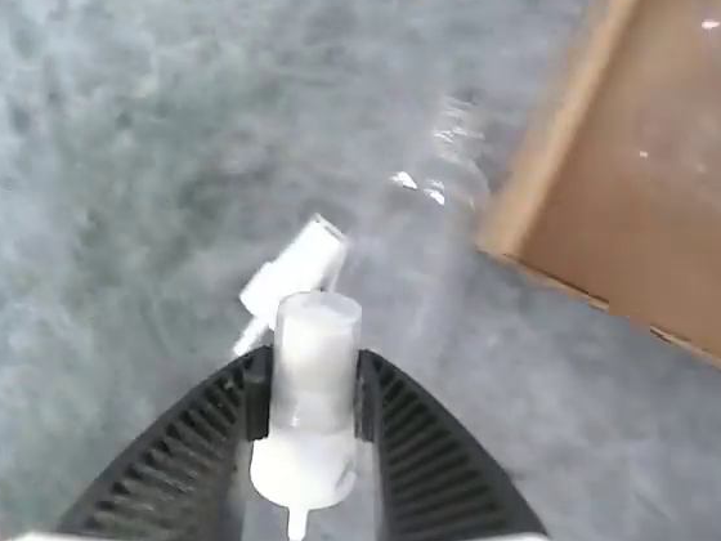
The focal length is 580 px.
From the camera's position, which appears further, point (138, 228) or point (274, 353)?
point (138, 228)

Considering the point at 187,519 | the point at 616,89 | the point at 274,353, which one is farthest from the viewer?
the point at 616,89

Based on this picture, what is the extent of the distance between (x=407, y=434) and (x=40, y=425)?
192 mm

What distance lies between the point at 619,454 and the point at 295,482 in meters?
0.14

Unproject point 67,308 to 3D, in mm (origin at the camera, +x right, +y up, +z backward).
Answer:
(-116, -15, -230)

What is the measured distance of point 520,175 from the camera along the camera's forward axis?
8.27 inches

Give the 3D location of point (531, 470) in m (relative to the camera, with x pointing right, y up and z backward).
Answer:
(0.065, -0.077, -0.223)

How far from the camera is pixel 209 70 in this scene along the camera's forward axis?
0.707ft

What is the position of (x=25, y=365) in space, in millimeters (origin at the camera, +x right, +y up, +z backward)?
(-136, -38, -234)

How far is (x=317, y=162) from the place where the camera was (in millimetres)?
216

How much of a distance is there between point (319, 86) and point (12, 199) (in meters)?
0.13

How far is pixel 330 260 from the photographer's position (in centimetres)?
21.9

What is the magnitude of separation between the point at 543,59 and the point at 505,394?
0.401ft

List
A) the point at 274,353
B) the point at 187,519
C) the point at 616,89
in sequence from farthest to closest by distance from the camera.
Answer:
the point at 616,89 > the point at 274,353 > the point at 187,519

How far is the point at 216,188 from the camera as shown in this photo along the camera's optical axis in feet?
0.72

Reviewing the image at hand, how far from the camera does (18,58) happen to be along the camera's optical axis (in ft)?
0.73

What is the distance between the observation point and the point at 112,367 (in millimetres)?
230

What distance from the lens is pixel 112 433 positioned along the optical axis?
233mm

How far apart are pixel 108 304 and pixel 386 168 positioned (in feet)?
0.40

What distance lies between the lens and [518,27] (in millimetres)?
205

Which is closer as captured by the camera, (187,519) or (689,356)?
(187,519)

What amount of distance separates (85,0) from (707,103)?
0.23 m

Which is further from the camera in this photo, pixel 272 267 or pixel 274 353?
pixel 272 267
